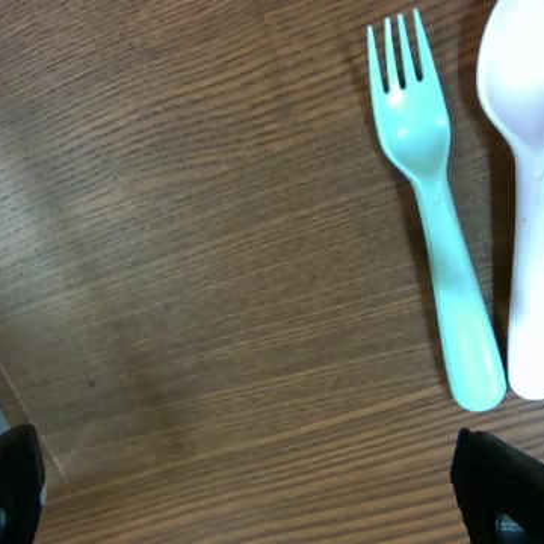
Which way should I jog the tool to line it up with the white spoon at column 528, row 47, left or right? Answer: right
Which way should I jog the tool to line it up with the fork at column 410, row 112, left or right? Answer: right
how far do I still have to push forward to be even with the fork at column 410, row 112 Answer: 11.3 cm
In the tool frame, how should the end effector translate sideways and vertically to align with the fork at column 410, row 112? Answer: 5.4 cm right and 5.0 cm up
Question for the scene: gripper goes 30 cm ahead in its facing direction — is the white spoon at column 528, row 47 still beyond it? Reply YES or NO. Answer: NO
